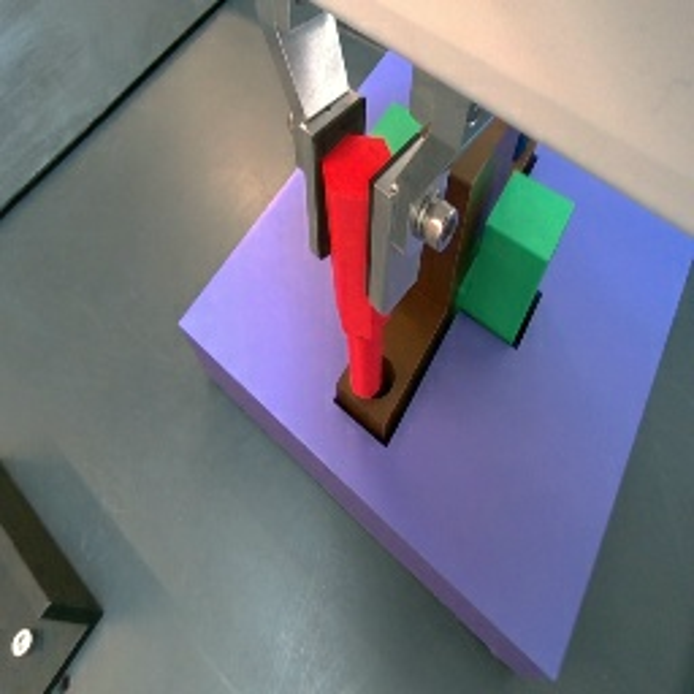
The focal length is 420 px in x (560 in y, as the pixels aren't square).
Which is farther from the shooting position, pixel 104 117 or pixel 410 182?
pixel 104 117

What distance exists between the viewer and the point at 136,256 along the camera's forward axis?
1.106 ft

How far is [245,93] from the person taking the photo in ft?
1.31

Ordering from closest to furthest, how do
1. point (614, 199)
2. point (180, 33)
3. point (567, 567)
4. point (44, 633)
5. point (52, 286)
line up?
point (567, 567) → point (44, 633) → point (614, 199) → point (52, 286) → point (180, 33)

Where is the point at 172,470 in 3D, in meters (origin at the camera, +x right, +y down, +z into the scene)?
(-0.108, 0.060, 0.271)

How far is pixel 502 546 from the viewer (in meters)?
0.19

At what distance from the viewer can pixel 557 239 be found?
18.5 centimetres

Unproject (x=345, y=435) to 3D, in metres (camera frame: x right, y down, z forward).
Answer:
(0.003, 0.034, 0.216)

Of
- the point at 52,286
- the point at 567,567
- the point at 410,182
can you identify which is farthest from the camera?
the point at 52,286

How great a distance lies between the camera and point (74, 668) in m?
0.23

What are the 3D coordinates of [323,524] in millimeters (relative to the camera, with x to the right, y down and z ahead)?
(-9, 80, 254)

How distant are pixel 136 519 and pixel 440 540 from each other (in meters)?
0.19

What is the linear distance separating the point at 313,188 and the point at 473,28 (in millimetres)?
78

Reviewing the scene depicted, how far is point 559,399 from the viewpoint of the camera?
0.708 ft

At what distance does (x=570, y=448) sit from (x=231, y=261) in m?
0.20

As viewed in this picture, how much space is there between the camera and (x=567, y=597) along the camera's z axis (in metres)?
0.18

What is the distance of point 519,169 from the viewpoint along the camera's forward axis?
0.853 feet

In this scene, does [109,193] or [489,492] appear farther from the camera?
[109,193]

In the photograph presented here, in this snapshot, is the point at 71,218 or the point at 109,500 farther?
the point at 71,218

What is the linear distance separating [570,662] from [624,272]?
164 millimetres

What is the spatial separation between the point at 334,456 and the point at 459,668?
0.11 meters

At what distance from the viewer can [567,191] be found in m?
0.27

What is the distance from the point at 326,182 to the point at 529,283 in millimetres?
112
